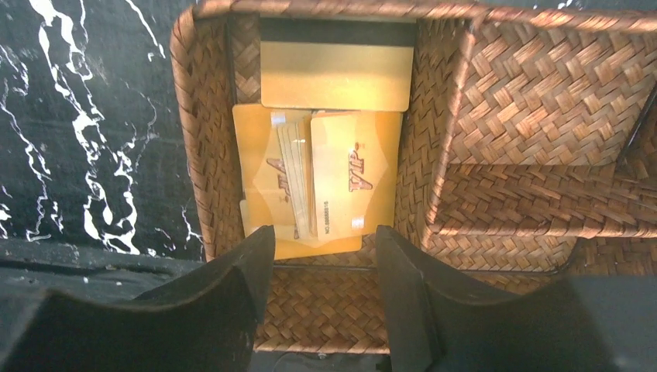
What side-to-side motion aligns the claw with the brown woven basket @ (535, 101) in mm? Reply in plain English. I'd say 138 mm right.
How far in front of the tool tip does the brown woven basket @ (535, 101) sit along the tool axis, ignoring sideways offset in mm? Reply in plain English. 92 mm from the fingertips.
